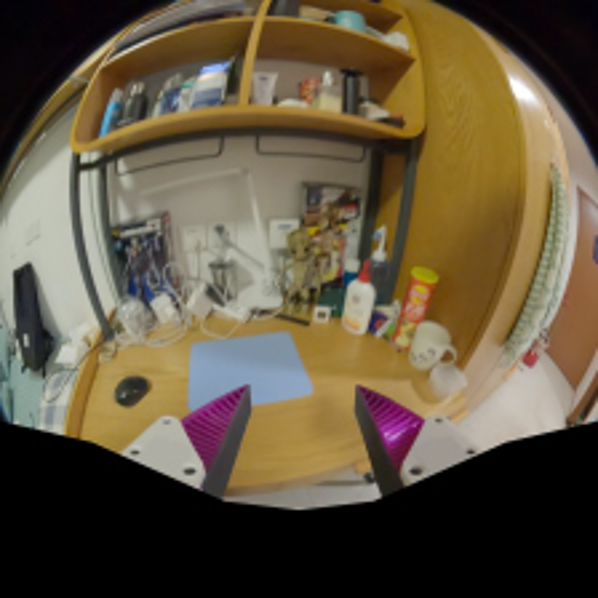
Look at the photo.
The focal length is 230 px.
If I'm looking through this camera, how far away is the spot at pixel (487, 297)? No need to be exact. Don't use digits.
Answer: Thirty-eight centimetres
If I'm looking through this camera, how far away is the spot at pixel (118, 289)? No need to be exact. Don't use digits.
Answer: Fifty-five centimetres
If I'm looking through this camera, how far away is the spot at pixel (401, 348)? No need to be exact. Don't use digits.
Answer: Fifty-six centimetres
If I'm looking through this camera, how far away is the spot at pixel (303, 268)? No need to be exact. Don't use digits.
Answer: Sixty-nine centimetres
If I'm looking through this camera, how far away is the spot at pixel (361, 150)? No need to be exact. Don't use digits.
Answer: Sixty-seven centimetres
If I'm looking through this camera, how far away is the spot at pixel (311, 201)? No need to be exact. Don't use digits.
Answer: Sixty-seven centimetres
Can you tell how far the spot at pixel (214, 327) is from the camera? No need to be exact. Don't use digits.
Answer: Fifty-seven centimetres
